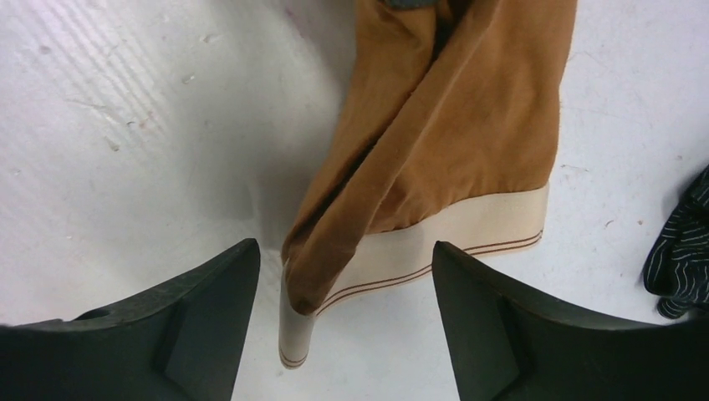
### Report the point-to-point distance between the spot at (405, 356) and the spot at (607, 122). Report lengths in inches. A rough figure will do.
7in

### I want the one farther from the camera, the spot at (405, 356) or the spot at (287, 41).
The spot at (405, 356)

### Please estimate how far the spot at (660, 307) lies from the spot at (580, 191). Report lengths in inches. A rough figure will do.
6in

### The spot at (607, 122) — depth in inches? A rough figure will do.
8in

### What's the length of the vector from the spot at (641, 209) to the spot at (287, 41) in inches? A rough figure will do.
10in

